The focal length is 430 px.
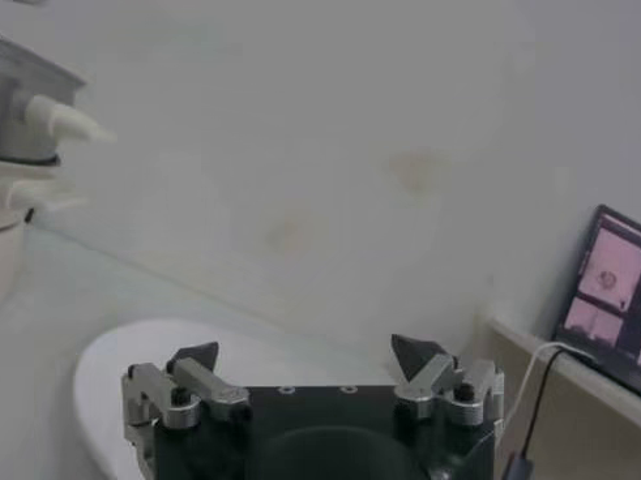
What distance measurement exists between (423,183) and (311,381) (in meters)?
0.370

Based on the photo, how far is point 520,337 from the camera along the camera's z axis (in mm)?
693

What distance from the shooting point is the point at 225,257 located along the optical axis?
673 millimetres

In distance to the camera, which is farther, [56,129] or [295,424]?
[56,129]

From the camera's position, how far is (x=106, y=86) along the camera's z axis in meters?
0.612

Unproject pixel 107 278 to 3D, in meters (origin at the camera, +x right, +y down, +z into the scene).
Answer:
(-0.284, 0.051, 0.551)

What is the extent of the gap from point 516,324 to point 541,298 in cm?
6.4

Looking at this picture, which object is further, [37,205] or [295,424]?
[37,205]

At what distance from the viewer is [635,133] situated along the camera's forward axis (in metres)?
0.781

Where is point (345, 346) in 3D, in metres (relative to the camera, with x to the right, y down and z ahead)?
(0.041, 0.182, 0.736)

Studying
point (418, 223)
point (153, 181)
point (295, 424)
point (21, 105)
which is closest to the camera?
point (295, 424)

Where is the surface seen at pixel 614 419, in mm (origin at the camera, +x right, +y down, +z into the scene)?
(339, 208, 517)

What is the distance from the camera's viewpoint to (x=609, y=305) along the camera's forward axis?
0.786 meters

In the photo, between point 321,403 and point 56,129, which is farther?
point 56,129

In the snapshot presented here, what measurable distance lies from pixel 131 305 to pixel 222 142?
11.01 inches

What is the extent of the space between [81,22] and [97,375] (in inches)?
20.95

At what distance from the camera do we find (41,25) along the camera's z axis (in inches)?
23.11

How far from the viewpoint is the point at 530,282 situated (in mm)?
789

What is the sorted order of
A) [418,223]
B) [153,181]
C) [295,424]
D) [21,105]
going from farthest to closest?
[418,223] → [153,181] → [21,105] → [295,424]

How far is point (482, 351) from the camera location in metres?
0.780

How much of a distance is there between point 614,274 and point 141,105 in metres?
0.842

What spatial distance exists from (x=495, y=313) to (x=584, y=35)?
0.480 meters

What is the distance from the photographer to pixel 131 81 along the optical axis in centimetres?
61.8
